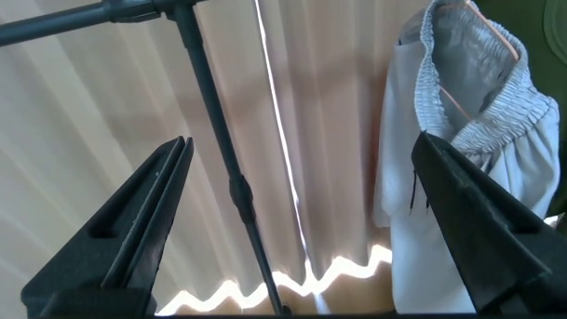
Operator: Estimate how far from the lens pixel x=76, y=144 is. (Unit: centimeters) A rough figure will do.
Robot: 72 centimeters
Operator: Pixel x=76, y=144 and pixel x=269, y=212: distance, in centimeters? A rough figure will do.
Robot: 57 centimeters
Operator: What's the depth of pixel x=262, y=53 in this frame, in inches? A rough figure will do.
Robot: 26 inches
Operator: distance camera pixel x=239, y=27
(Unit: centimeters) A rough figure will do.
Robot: 61 centimeters
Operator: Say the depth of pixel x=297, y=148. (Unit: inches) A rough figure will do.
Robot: 33 inches
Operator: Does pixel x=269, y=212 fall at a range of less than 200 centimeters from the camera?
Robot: yes
